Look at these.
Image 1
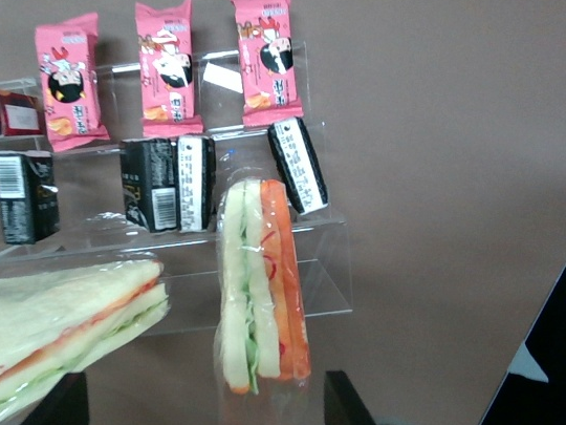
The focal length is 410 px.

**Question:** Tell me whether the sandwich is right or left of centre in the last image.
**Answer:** left

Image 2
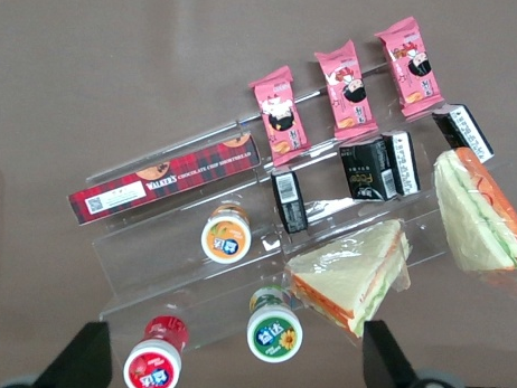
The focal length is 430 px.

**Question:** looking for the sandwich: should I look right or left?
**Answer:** right

